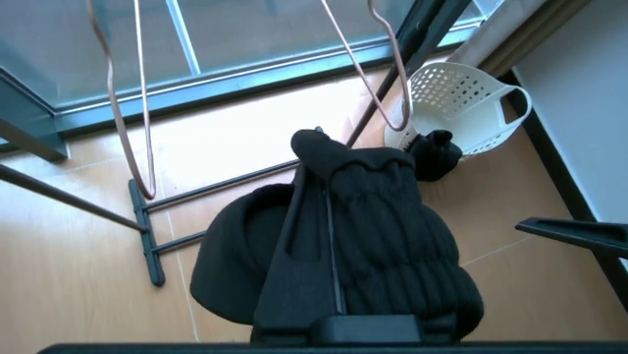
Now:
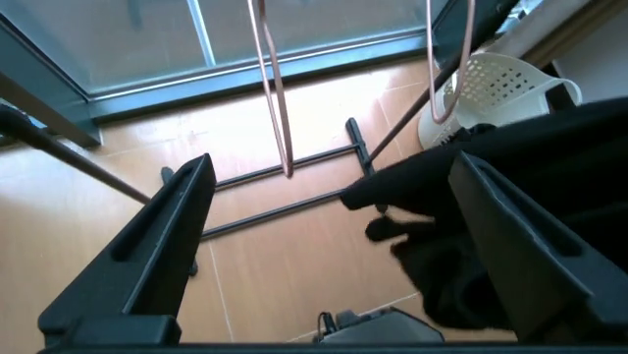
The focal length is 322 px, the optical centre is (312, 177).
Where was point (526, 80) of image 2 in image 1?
[482, 87]
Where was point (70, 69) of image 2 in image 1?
[33, 84]
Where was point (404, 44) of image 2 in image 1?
[370, 54]
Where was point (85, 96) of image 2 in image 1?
[51, 111]
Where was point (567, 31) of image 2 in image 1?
[519, 41]
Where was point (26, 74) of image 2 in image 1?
out of view
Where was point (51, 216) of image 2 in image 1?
[16, 231]
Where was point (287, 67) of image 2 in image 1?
[259, 77]
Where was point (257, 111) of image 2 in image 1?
[226, 122]
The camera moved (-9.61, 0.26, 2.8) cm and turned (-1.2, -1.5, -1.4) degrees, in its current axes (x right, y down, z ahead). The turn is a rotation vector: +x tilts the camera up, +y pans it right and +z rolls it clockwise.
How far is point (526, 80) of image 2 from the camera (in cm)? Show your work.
In image 1: (482, 87)
Lens distortion: small
Without the rotation = (482, 87) rotated by (1.2, 1.5, 1.4) degrees = (496, 83)
Disparity in x = 496 - 526 = -30 px
Pixels from centre = 496 - 312 = 184 px
Depth = (focal length * move right - pixels from centre * move ahead) / disparity = (322 * (-9.61) - 184 * 2.8) / (-30) = (-3094.42 - 515.2) / (-30) = -3609.62 / (-30) = 120.3 cm
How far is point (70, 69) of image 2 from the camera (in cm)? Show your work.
In image 1: (33, 84)
Lens distortion: small
Without the rotation = (33, 84) rotated by (1.2, 1.5, 1.4) degrees = (48, 72)
Disparity in x = 48 - 70 = -22 px
Pixels from centre = 48 - 312 = -264 px
Depth = (focal length * move right - pixels from centre * move ahead) / disparity = (322 * (-9.61) - (-264) * 2.8) / (-22) = (-3094.42 - (-739.2)) / (-22) = -2355.22 / (-22) = 107.1 cm
